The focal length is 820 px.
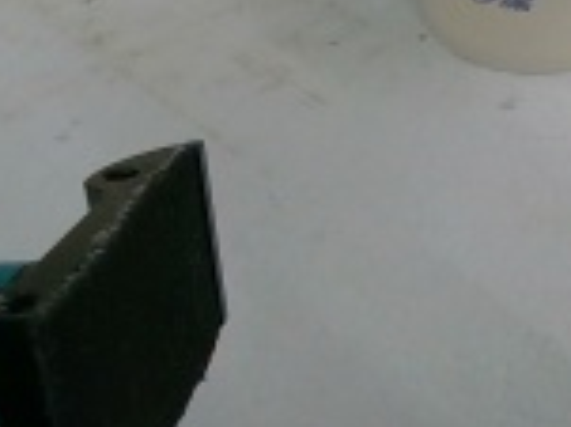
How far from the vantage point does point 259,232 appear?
159mm

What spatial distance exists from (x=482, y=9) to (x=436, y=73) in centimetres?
1.9

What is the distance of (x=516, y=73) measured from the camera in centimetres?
18.3

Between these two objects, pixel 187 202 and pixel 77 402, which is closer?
pixel 77 402

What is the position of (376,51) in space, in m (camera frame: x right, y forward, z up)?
(0.022, 0.194, 0.038)

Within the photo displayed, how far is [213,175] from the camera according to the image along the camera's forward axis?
0.17m

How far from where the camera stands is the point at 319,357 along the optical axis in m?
0.14

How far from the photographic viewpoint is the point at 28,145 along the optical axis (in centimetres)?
18.5

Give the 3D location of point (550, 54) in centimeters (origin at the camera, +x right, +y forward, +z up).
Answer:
(5.9, 17.7, 3.6)

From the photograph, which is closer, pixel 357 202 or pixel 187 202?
pixel 187 202

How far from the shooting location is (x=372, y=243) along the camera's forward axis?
0.15 m

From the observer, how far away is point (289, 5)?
21.1 centimetres

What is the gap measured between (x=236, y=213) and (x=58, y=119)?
0.167ft

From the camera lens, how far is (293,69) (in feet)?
0.63

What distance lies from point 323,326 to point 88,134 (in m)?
0.07

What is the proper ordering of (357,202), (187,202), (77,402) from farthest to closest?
(357,202) > (187,202) > (77,402)

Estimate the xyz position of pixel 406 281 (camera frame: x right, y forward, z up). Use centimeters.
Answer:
(2.2, 14.6, -1.2)

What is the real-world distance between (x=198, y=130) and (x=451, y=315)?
0.07m

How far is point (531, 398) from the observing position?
0.411 feet

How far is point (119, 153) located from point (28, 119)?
0.03 m

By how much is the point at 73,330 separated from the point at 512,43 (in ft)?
0.42

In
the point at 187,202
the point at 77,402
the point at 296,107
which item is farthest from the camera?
the point at 296,107

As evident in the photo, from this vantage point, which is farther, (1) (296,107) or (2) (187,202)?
(1) (296,107)
